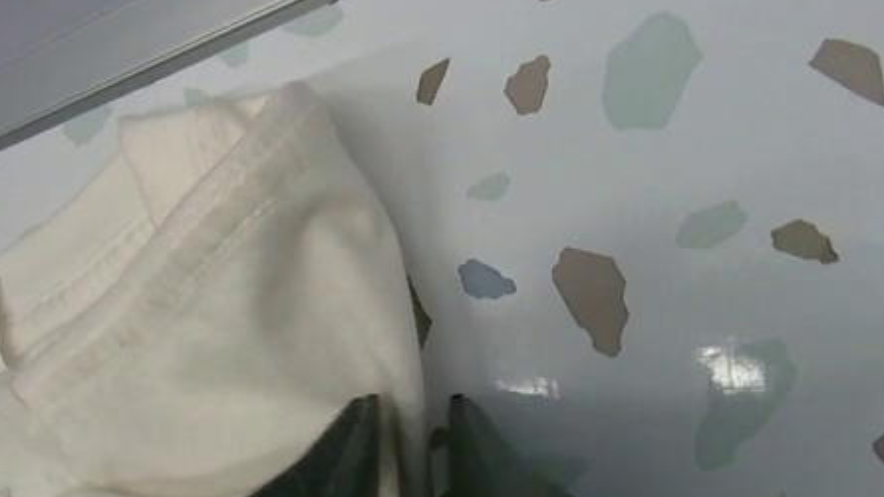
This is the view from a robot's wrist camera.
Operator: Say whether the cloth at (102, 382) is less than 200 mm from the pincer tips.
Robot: yes
